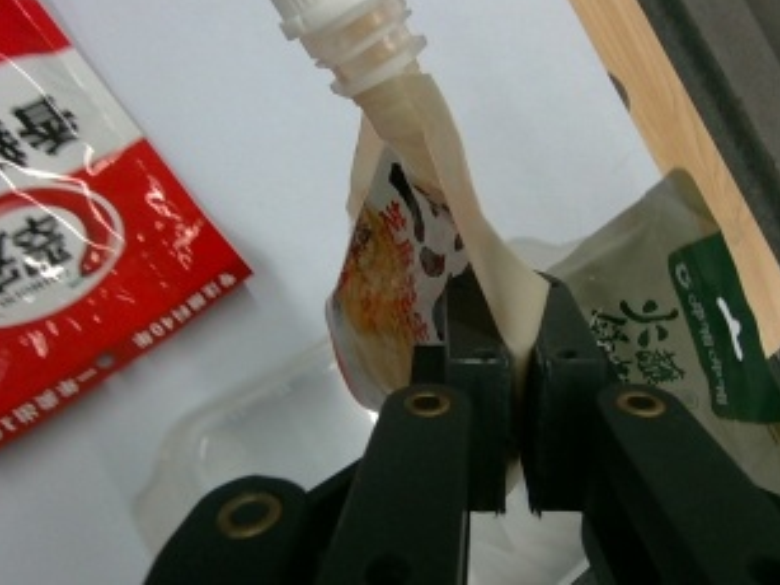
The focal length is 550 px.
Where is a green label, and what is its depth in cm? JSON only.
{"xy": [745, 392], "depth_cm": 21.2}
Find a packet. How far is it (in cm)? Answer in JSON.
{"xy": [651, 275], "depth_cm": 25.4}
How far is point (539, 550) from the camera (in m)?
0.32
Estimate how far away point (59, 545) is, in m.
0.25
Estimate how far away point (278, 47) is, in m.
0.33
